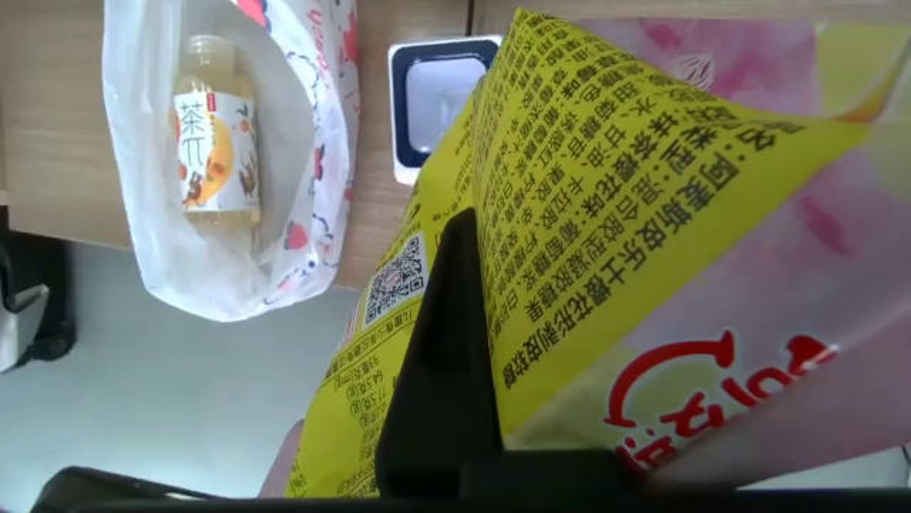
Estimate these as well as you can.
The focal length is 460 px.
**Question:** Can you estimate how long the bottle at x=214, y=87 is?
**Answer:** approx. 17.8cm

**Question:** How far into the scene is the bottle at x=214, y=87, counting from the camera?
**Answer:** approx. 42.6cm

